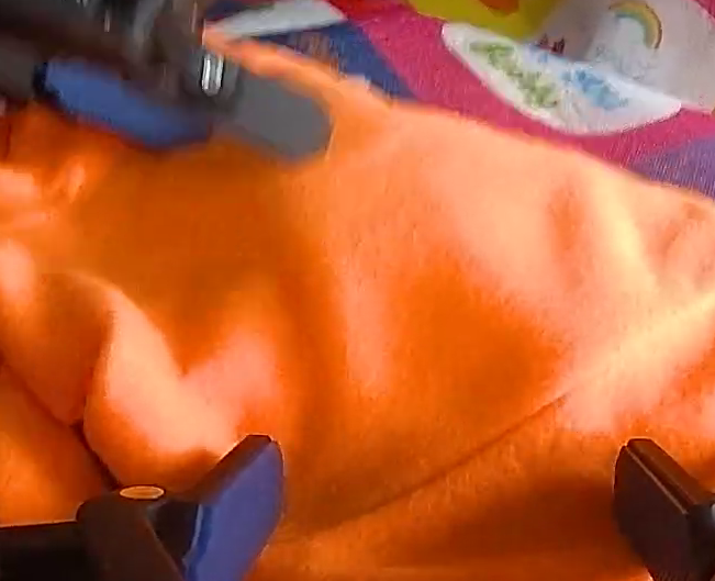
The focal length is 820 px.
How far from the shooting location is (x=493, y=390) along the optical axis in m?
0.131

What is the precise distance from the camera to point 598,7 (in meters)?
0.628

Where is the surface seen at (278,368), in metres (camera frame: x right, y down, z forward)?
(-0.014, 0.013, 0.142)

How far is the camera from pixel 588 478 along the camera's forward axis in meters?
0.121

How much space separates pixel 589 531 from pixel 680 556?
0.024 meters

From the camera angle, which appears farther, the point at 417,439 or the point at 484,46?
the point at 484,46

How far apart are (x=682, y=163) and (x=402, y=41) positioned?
0.172 meters

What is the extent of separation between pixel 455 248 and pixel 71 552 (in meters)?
0.088

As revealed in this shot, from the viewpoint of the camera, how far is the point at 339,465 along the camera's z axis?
131mm

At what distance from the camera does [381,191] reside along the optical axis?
15.7 centimetres

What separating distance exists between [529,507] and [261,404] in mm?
48

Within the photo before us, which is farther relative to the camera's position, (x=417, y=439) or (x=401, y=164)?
(x=401, y=164)

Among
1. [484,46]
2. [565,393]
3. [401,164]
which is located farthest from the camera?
[484,46]

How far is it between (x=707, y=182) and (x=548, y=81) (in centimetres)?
11.1

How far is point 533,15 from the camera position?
0.701 metres

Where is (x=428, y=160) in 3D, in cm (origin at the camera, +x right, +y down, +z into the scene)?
(1.4, -2.6, 16.0)

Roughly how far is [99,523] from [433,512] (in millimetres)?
55

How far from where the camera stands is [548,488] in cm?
12.2

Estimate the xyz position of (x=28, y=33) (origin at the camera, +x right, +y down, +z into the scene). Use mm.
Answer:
(-59, -44, 131)

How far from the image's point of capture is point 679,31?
57.5 cm

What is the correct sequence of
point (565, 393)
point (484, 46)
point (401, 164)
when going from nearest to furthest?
point (565, 393)
point (401, 164)
point (484, 46)

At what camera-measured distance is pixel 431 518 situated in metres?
0.123

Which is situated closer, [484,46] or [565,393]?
[565,393]
